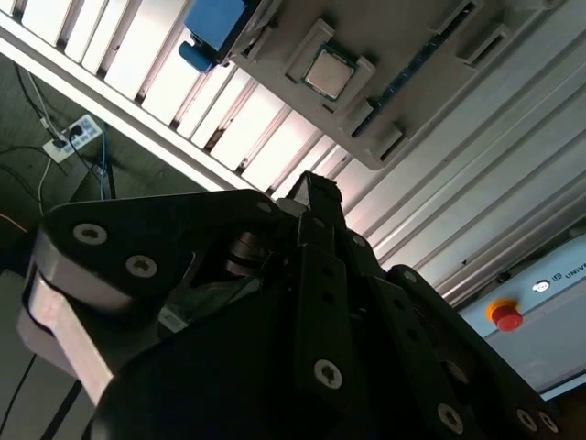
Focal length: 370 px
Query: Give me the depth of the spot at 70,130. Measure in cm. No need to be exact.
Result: 123 centimeters
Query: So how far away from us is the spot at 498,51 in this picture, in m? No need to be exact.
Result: 0.32 meters
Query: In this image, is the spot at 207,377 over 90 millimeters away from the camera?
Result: no
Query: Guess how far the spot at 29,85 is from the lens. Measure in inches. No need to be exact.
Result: 47 inches
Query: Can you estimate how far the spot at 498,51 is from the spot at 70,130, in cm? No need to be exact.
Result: 132 centimeters
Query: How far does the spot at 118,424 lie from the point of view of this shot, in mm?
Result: 49 millimeters
